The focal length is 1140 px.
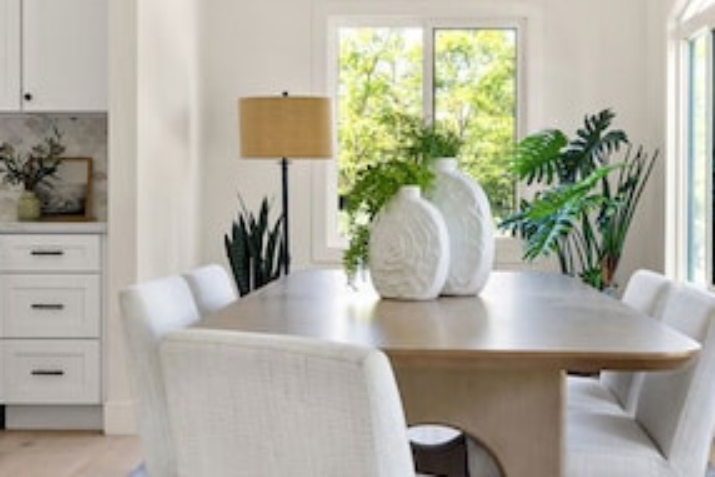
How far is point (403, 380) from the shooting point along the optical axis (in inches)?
90.1

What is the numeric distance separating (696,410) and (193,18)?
413 centimetres

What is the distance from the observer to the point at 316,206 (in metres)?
6.17

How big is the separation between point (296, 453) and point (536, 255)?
14.0 feet

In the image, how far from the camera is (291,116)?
5251mm

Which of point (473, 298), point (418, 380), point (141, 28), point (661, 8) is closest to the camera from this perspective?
point (418, 380)

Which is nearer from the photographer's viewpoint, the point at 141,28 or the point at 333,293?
the point at 333,293

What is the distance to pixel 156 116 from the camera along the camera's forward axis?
16.8 ft

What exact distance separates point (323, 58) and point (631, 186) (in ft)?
5.84

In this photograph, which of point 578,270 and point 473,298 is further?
point 578,270

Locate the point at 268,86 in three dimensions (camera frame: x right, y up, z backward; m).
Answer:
(-0.48, 0.83, -6.19)

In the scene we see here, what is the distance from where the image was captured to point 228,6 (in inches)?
244

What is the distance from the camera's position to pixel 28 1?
5.13 metres

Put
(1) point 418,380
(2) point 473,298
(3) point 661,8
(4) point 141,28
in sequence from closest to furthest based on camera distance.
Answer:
1. (1) point 418,380
2. (2) point 473,298
3. (4) point 141,28
4. (3) point 661,8

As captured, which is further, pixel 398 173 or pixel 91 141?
pixel 91 141

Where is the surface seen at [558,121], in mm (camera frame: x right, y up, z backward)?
(1096, 640, -6141)

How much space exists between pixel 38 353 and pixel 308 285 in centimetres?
220

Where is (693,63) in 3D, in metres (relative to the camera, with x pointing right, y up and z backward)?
(1.64, 0.86, -5.48)

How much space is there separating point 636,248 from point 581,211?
743 mm

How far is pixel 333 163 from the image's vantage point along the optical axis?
6230 millimetres

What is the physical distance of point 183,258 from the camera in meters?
5.74

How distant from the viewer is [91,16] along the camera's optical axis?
5.12 m

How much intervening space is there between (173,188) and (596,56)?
2.37 m
